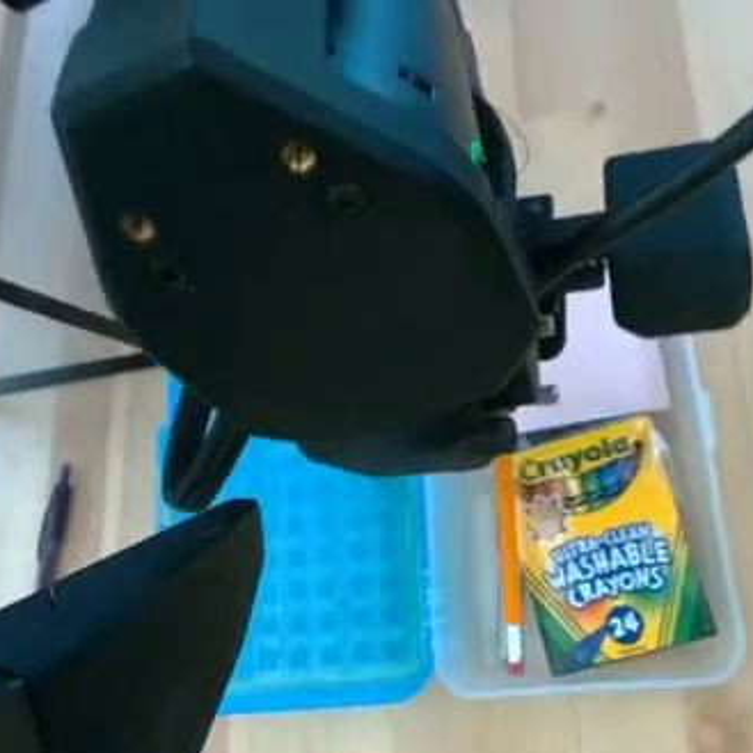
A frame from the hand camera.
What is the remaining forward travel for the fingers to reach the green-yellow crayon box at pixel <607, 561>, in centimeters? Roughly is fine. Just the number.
18
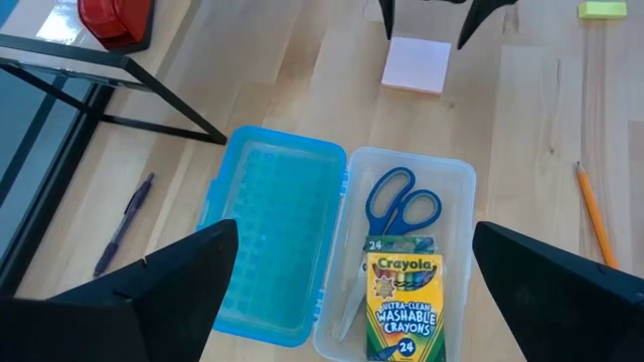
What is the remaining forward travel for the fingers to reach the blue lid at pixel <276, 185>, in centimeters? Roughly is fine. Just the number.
26
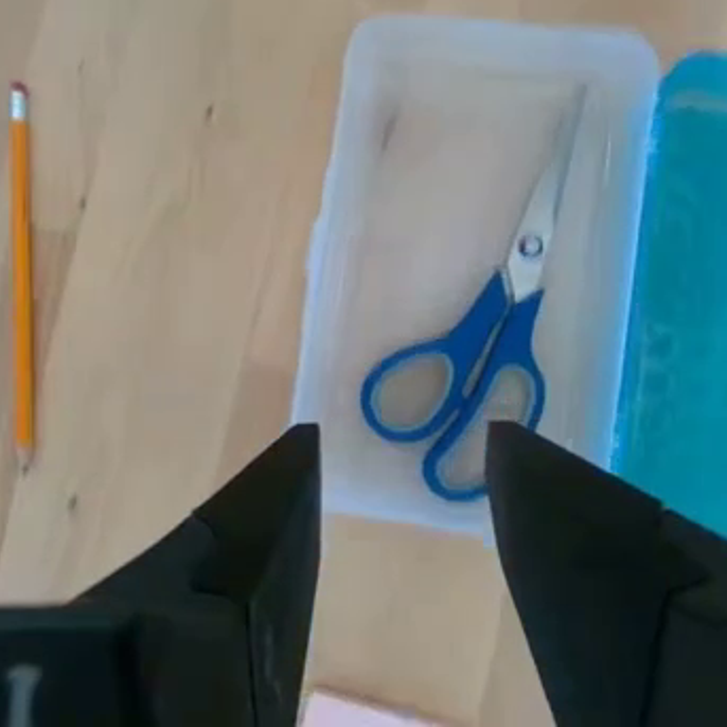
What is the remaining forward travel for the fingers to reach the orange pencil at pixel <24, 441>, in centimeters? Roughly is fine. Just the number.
20
